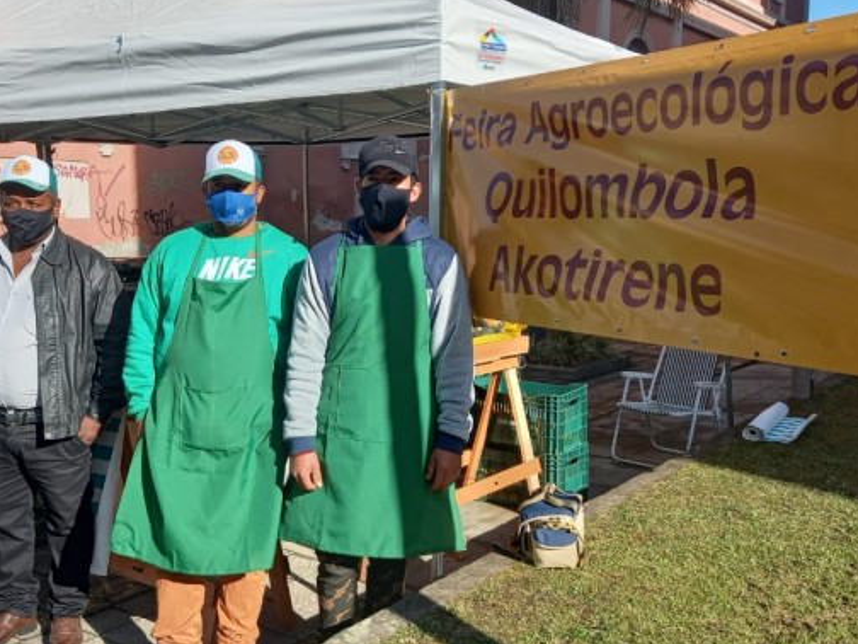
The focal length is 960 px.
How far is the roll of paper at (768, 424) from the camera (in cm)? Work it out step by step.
Edges: (784, 402), (748, 440)
Actual size ~ 34.2 cm
Size in pixels = sqrt((784 - 748)**2 + (440 - 402)**2) = 52 px
Depth = focal length * actual size / size in pixels = 960 * 34.2 / 52 = 631.4 cm
